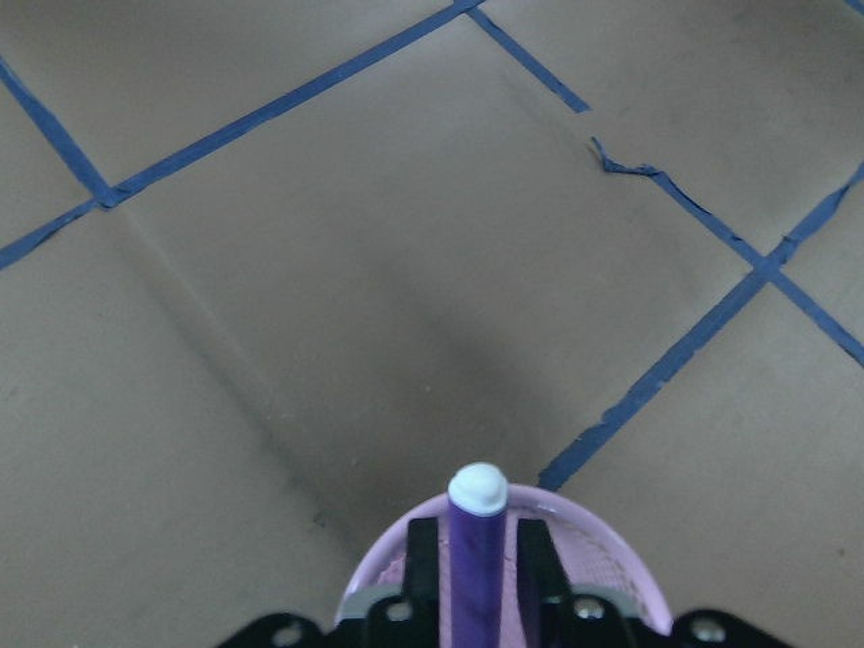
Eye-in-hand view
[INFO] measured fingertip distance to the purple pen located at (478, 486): 0.029 metres
